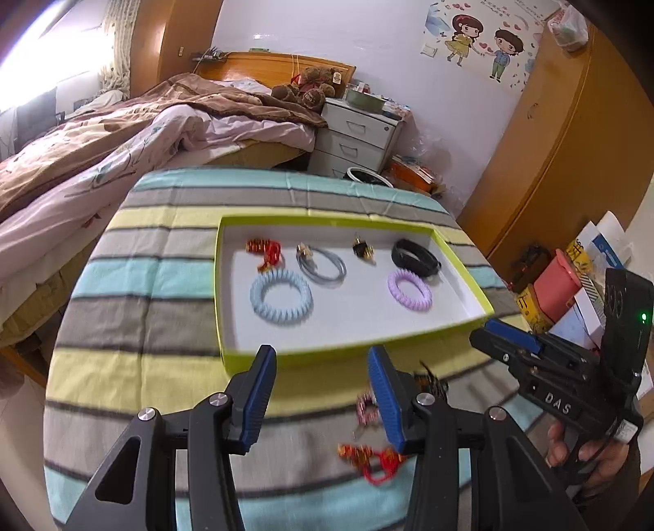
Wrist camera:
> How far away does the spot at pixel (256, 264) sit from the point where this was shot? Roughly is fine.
24cm
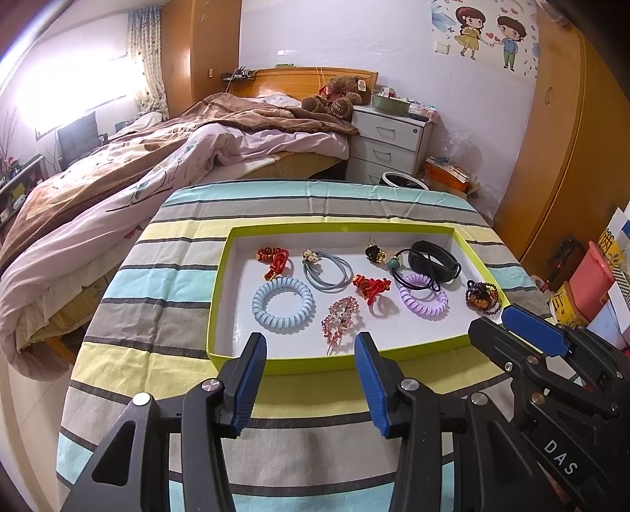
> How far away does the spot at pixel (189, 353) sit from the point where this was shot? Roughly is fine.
17cm
